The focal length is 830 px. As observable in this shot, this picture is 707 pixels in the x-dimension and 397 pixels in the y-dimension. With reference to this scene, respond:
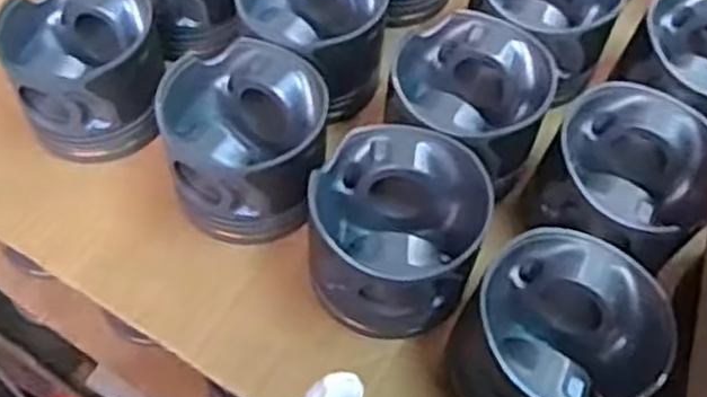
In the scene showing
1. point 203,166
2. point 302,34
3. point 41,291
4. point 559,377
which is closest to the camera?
point 559,377

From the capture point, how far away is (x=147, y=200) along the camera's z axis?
1.621 ft

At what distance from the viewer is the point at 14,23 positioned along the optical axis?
479 millimetres

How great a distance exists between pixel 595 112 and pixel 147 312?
0.268 metres

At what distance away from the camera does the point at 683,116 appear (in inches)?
17.65

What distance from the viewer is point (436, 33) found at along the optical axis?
0.479 metres

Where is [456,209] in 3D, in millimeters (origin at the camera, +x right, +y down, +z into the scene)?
(53, 5, 436)

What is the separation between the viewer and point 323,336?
45.0 centimetres

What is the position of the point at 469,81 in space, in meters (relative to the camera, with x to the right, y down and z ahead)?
(0.068, -0.069, 0.491)

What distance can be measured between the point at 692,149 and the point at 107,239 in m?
0.329

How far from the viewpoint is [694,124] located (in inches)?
17.59

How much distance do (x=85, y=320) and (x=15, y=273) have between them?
0.074 m

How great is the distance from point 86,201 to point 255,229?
0.115 meters

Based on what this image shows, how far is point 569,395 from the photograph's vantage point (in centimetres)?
36.8

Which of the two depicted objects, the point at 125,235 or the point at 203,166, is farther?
the point at 125,235

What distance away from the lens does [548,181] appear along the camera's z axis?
454 millimetres

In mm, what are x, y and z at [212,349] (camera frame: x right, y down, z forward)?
(-75, 80, 443)

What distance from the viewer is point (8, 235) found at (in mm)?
474

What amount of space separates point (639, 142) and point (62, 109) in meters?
0.325

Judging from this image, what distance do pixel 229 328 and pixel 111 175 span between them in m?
0.129

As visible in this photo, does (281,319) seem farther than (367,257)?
Yes

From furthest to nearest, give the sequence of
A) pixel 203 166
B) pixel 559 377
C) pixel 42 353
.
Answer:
1. pixel 42 353
2. pixel 203 166
3. pixel 559 377

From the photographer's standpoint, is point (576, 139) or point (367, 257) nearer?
point (367, 257)
